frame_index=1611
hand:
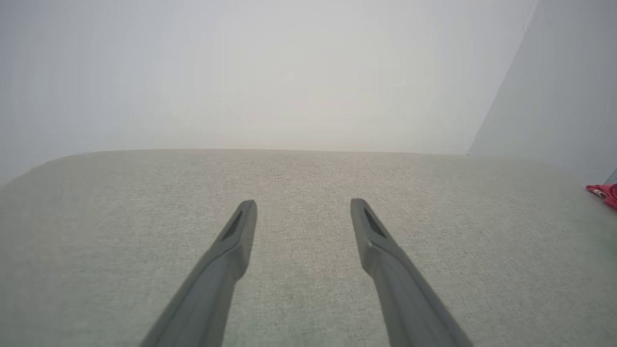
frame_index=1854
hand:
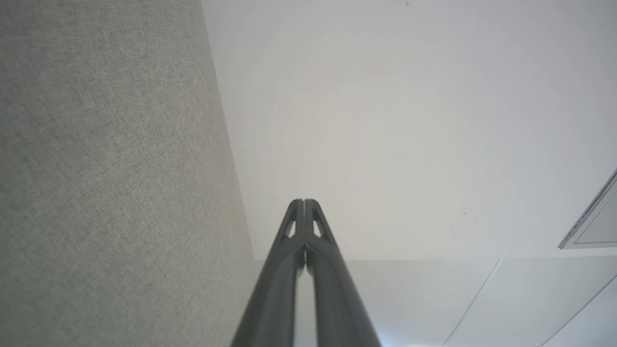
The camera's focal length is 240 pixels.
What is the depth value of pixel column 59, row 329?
0.127 m
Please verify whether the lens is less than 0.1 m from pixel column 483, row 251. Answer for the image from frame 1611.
no
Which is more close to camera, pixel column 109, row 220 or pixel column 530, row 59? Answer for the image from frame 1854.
pixel column 109, row 220
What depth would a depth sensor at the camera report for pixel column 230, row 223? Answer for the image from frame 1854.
0.416 m
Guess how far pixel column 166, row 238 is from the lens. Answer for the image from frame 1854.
0.224 m
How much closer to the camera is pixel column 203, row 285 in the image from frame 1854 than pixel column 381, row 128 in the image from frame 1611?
0.348 m
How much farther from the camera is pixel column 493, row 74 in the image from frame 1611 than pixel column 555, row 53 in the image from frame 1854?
0.223 m
